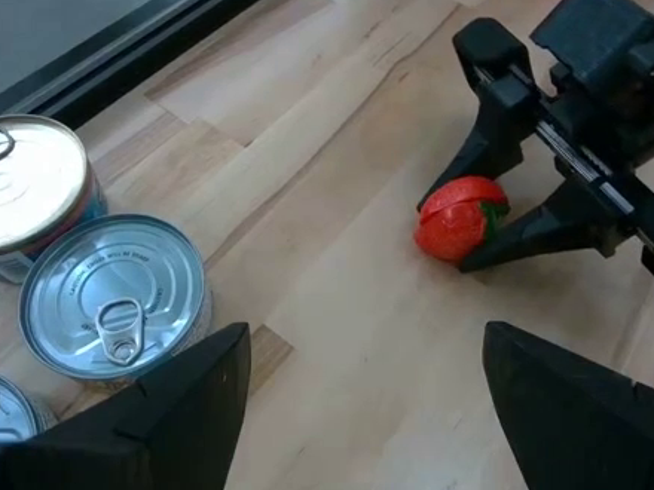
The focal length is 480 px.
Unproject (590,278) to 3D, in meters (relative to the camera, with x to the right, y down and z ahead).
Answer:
(0.154, 0.020, 0.280)

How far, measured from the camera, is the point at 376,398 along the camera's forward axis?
0.785 ft

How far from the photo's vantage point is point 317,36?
0.37 metres

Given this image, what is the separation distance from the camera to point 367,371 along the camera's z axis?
0.806 ft

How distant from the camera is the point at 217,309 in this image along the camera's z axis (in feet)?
0.85

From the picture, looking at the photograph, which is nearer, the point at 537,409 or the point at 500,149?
the point at 537,409

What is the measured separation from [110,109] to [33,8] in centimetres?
12.6

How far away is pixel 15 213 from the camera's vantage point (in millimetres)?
235

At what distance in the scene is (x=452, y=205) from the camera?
25.5 centimetres

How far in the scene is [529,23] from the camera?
397 mm

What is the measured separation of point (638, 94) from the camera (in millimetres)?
198

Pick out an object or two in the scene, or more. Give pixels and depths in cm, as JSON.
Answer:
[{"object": "cans", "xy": [115, 299], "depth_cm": 22.5}]

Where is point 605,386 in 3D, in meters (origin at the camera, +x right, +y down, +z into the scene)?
(0.042, 0.021, 0.072)

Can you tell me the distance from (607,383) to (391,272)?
20.2 centimetres

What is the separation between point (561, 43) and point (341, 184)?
0.14 metres

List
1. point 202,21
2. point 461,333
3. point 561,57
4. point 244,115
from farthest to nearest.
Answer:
1. point 202,21
2. point 244,115
3. point 461,333
4. point 561,57

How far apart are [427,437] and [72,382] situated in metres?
0.18
